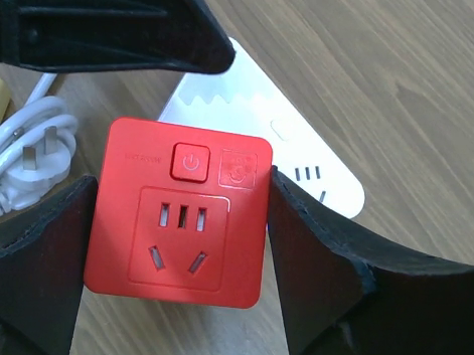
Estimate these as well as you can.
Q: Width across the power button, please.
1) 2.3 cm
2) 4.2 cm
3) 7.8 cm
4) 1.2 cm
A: 4) 1.2 cm
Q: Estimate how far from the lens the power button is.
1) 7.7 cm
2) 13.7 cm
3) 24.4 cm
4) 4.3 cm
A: 2) 13.7 cm
